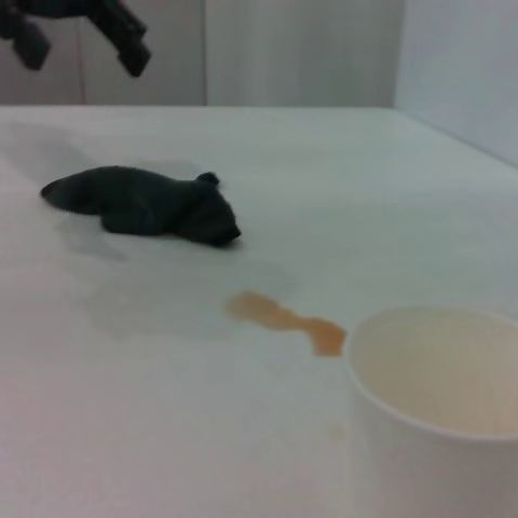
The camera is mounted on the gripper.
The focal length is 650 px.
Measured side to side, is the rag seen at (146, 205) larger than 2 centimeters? Yep.
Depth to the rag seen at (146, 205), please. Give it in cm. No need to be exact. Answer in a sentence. From the viewpoint of this photo, the rag seen at (146, 205) is 43 centimeters away.
